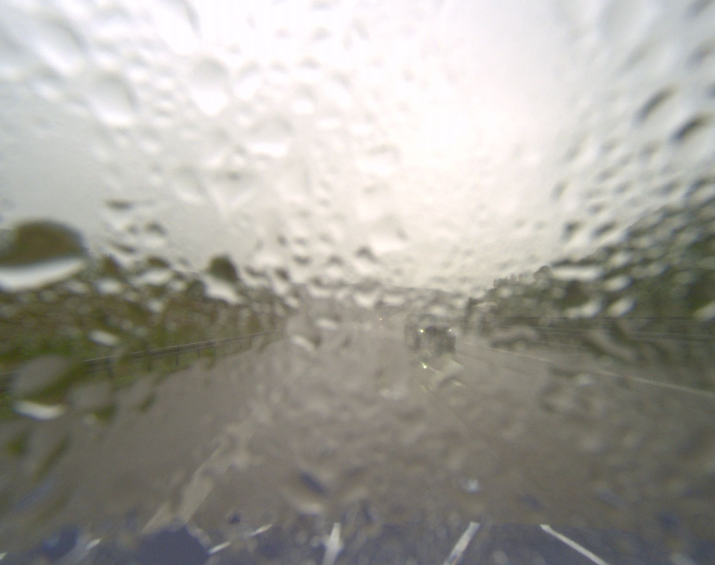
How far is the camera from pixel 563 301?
226ft

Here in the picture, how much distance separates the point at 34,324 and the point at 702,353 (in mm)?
21998

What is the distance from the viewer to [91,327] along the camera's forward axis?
55.7 ft

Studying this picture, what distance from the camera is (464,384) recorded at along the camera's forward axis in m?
9.44

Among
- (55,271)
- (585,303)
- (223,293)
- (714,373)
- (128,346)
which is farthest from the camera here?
(585,303)

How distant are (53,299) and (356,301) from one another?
2063 centimetres

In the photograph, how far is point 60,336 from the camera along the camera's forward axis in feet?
47.2

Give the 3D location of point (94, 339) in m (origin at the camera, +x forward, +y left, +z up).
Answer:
(15.91, 10.87, -2.36)

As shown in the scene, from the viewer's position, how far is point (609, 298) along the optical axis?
5677 centimetres

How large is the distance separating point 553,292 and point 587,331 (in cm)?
6377

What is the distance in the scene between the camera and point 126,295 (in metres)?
25.7

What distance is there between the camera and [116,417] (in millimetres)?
6726

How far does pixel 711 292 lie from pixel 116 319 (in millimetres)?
49956

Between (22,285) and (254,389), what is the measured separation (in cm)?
1555

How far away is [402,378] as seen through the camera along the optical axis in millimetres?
10534

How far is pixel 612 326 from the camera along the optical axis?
626 inches

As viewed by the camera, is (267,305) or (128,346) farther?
(267,305)

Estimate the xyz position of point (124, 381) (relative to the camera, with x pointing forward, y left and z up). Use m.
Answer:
(11.83, 7.20, -3.06)

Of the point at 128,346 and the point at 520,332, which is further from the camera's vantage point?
the point at 520,332

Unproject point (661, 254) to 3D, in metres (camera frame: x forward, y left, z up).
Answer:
(51.64, -36.77, 3.10)

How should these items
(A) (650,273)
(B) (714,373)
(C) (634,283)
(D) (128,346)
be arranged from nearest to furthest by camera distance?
(B) (714,373), (D) (128,346), (A) (650,273), (C) (634,283)

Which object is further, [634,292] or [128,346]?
[634,292]

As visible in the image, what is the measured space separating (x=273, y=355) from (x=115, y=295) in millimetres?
13450
